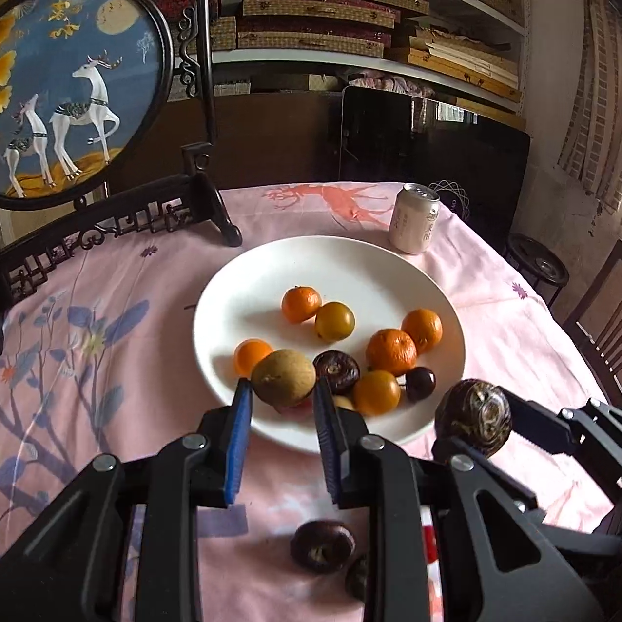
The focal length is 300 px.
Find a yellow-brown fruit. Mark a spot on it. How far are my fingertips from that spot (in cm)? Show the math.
Where the fingertips would meet: at (280, 387), depth ≈ 13.1 cm
Yellow-brown fruit: at (282, 378), depth ≈ 11.4 cm
Forward = object depth − fingertip depth = 11.4 − 13.1 = -1.7 cm
Right of the fingertips ≈ 0.1 cm
Down from the fingertips ≈ -0.8 cm
Total distance = √(forward² + right² + down²) = √((-1.7)² + 0.1² + (-0.8)²) = 1.9 cm
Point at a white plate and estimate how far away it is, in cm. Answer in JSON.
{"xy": [345, 273], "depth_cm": 34.9}
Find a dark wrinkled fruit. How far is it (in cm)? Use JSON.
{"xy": [474, 411], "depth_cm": 10.1}
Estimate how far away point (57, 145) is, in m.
0.240
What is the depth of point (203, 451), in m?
0.076
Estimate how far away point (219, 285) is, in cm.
29.6
